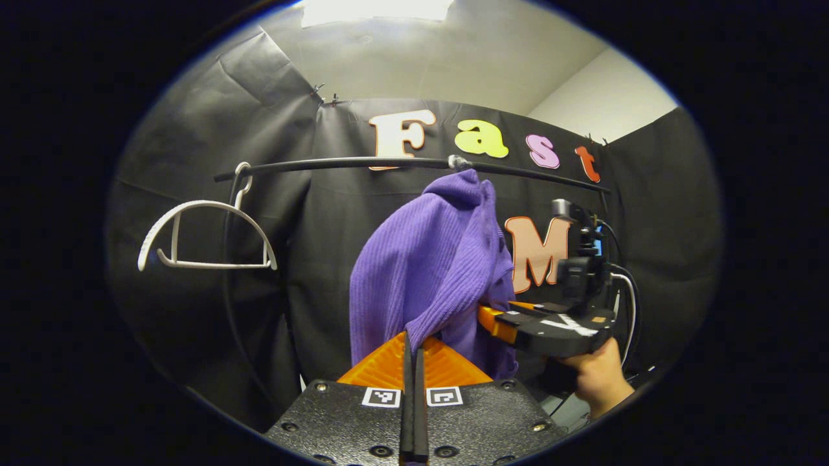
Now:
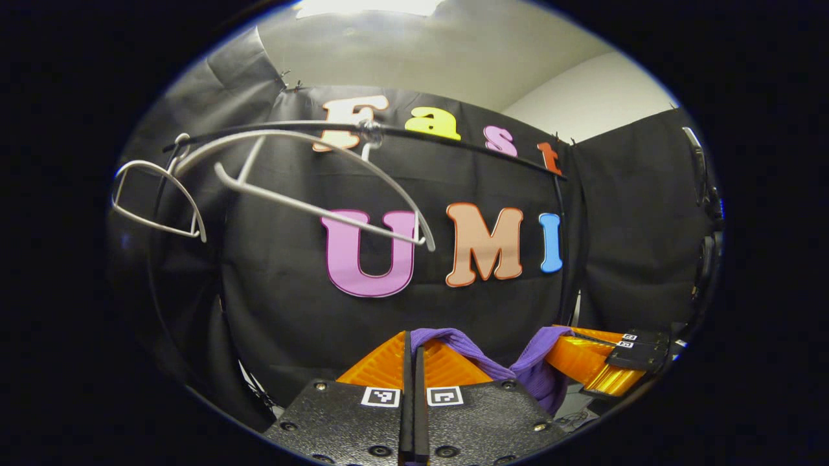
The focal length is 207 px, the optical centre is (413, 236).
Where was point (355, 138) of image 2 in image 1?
[409, 156]
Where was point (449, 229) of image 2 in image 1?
[508, 241]
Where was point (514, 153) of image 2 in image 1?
[556, 160]
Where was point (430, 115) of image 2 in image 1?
[476, 128]
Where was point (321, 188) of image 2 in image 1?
[383, 208]
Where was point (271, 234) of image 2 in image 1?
[339, 254]
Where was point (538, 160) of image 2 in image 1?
[577, 166]
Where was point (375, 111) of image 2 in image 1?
[425, 127]
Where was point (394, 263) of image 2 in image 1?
hidden
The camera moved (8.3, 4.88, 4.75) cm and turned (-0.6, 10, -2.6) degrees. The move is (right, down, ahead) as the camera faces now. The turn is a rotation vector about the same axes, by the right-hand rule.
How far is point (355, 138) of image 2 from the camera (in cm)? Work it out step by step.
Same point in image 1: (409, 156)
Lens distortion: too large to triangulate
Depth by eye ≈ 61.3 cm
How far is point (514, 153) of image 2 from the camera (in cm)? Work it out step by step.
Same point in image 1: (556, 160)
Lens distortion: too large to triangulate
Depth by eye ≈ 78.4 cm
